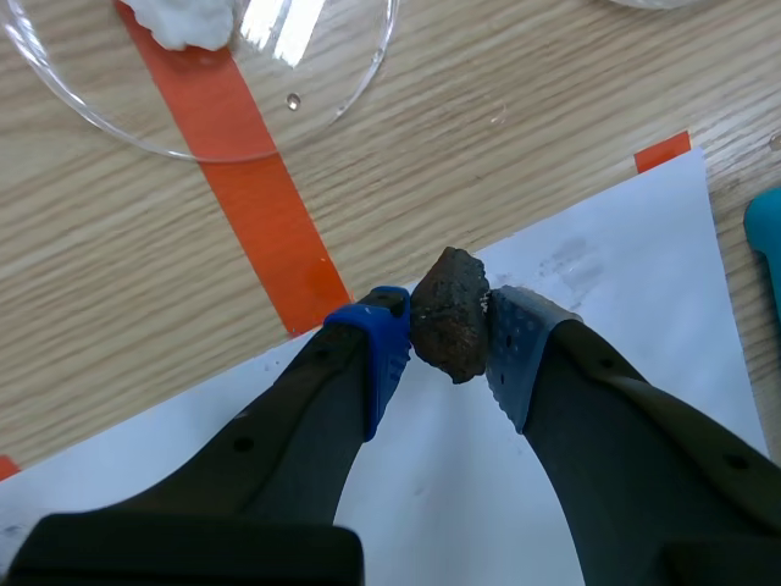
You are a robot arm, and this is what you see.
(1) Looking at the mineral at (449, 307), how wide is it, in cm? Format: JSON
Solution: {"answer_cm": 2.1}
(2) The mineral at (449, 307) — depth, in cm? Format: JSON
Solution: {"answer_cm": 12.6}
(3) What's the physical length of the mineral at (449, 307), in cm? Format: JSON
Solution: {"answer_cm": 3.6}
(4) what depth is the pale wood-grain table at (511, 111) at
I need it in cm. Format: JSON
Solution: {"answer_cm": 13.6}
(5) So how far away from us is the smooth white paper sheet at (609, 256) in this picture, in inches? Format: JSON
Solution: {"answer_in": 5.9}
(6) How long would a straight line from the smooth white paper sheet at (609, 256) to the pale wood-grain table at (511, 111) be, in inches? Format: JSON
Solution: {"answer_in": 2.1}
